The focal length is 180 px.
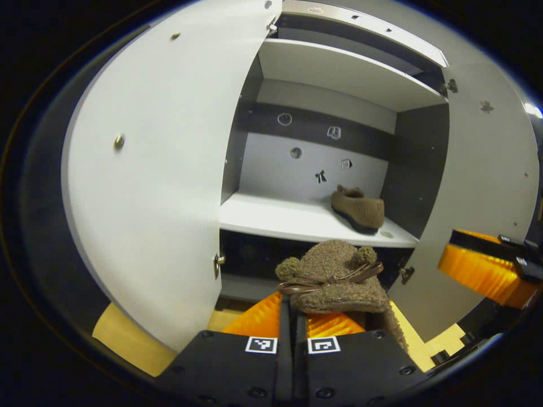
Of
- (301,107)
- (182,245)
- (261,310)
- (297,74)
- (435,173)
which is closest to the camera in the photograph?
(261,310)

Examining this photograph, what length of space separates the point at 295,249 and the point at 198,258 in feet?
1.38

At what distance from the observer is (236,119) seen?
349mm

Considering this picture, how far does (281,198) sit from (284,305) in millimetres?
477

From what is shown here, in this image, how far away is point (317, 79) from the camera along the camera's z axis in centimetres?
41.1

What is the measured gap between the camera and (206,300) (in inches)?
10.89

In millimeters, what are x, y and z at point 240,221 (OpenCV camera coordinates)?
(-62, 40, 357)

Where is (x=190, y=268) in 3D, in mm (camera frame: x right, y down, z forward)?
(-114, 100, 218)

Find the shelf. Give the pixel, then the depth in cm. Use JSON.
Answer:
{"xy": [301, 217], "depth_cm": 42.7}

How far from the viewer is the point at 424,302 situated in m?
0.23

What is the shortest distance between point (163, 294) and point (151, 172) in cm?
13.6

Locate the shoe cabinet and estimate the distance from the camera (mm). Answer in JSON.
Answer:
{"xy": [327, 152], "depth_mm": 537}

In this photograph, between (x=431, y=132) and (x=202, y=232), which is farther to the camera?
(x=431, y=132)

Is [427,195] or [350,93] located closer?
[427,195]

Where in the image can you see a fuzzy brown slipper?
(335, 277)

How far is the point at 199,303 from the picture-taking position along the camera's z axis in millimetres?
243

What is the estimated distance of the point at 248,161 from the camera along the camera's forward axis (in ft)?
1.85

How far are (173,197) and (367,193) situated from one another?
602 millimetres

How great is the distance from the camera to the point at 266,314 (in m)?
0.10

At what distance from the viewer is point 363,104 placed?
464 mm
